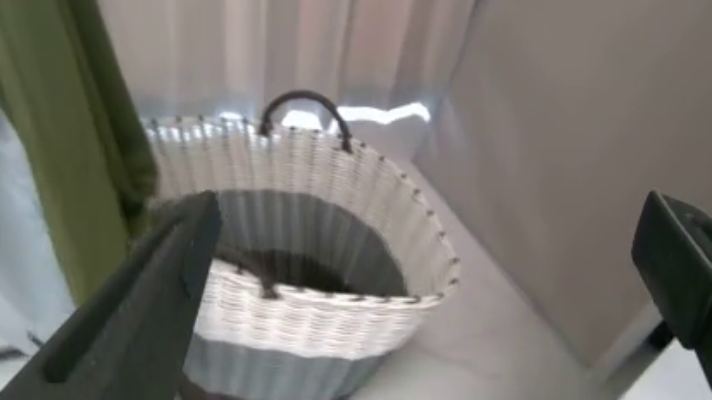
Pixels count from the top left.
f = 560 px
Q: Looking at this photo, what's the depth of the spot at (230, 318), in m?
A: 0.724 metres.
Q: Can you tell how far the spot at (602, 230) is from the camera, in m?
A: 1.154 metres.
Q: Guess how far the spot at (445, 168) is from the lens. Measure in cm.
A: 161.0 centimetres.
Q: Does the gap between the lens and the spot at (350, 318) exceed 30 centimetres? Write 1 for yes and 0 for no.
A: 1
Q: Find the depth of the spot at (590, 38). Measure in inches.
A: 44.8 inches.
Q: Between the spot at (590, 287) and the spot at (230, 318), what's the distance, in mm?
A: 829 millimetres.
